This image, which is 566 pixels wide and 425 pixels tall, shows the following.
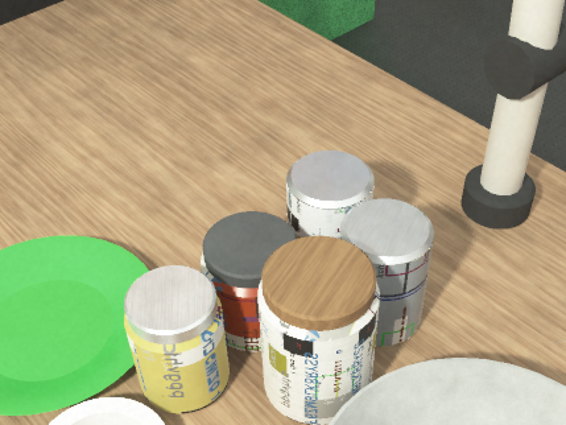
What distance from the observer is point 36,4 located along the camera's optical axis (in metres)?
1.091

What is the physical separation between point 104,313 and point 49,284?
6.6 centimetres

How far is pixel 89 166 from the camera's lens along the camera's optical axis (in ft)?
2.804

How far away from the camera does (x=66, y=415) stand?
0.601 m

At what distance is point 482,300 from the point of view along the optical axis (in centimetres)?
70.5

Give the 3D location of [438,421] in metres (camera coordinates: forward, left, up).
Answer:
(0.610, -0.122, -0.164)

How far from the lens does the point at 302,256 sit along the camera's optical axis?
0.568 m

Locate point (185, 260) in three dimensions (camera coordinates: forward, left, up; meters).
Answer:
(0.750, 0.092, -0.046)

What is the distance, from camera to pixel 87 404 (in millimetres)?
608

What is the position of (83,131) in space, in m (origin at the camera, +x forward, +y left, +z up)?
(0.900, 0.222, 0.090)

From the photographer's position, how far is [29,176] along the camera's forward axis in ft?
2.774

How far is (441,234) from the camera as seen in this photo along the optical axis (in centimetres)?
76.8

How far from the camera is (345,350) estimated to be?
54.9cm
